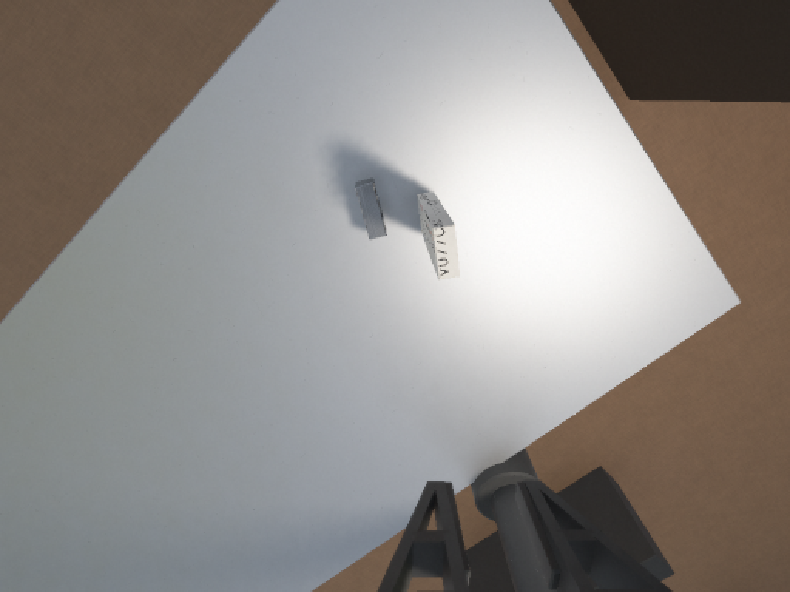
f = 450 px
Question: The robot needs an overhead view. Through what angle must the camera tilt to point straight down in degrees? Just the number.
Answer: 24

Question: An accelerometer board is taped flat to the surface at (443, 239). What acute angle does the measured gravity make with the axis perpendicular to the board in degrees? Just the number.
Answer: 1

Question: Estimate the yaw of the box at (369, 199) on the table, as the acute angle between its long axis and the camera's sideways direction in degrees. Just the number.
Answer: 77

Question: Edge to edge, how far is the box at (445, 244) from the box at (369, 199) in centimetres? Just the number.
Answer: 3

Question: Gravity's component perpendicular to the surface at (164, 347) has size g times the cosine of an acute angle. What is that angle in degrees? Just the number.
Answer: 0

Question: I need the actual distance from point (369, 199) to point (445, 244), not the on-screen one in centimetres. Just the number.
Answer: 11

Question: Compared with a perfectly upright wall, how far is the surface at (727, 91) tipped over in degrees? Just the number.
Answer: 0

